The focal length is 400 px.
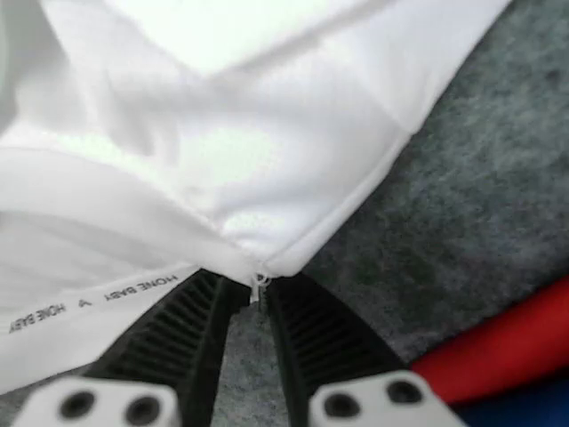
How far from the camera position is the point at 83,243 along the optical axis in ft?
0.39

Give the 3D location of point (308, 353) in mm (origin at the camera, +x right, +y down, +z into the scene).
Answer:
(7, 32, 89)

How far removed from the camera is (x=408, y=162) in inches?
3.60

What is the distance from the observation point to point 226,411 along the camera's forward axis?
0.16 metres

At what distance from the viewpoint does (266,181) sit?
97 millimetres

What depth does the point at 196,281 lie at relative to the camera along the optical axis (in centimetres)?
11.0

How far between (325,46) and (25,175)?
85 mm

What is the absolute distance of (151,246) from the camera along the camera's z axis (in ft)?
0.37

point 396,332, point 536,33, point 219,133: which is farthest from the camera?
point 396,332

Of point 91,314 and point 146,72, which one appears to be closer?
point 146,72

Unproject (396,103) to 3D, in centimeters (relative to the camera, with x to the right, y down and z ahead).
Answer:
(2.5, -2.2, 8.5)

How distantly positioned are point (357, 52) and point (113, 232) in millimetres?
79

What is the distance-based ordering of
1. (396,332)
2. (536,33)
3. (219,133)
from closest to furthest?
(536,33) → (219,133) → (396,332)

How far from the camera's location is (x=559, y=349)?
0.315 feet

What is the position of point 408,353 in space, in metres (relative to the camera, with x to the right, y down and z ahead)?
(0.041, 0.046, 0.128)

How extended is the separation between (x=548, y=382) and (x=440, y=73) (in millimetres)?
79

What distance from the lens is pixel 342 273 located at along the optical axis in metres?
0.11

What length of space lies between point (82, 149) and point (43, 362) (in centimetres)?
8.9

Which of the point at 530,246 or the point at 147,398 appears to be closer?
the point at 147,398

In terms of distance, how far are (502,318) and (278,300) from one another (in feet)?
0.19

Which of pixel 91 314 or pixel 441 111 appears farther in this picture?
pixel 91 314

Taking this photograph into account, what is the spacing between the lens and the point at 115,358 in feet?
0.28

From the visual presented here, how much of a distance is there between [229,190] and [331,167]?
0.084ft
